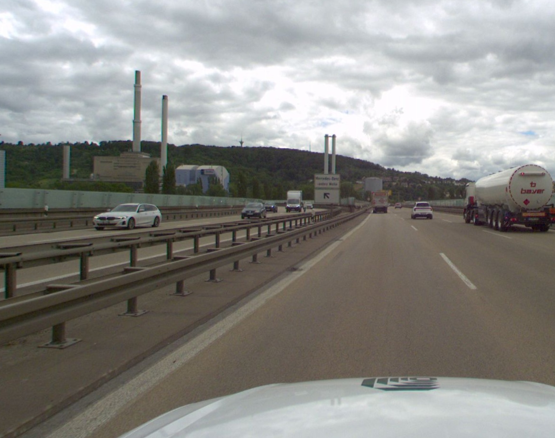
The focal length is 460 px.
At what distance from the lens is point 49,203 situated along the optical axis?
29.9 m

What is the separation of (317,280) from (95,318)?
14.1 ft

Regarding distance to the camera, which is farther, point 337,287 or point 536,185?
point 536,185

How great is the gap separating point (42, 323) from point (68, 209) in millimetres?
28045

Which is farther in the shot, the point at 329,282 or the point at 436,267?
the point at 436,267

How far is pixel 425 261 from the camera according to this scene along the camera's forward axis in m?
11.7

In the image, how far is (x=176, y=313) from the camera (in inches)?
265

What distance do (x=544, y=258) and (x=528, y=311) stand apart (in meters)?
6.42

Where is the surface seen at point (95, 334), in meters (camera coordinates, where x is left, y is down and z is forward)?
(1.87, 1.23, 5.79)

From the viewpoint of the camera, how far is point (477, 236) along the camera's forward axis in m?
18.6

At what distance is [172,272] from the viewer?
707 centimetres

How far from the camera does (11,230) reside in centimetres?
2680

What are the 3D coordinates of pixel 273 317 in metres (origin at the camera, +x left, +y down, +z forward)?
(-0.02, 1.32, 6.61)

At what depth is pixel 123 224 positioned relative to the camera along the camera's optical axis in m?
28.0

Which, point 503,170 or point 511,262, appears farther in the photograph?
point 503,170

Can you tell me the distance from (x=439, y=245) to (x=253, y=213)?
29.3 meters

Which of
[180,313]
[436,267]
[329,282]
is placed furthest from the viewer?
[436,267]

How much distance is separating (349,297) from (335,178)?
860 inches

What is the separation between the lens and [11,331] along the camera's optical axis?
14.3 ft

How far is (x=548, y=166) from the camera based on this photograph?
63.4ft

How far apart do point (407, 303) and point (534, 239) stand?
12.7 metres

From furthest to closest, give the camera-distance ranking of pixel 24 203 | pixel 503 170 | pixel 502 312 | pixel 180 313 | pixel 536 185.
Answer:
pixel 24 203
pixel 503 170
pixel 536 185
pixel 180 313
pixel 502 312

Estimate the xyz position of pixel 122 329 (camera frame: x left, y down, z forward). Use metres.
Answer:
(1.66, 1.24, 5.99)
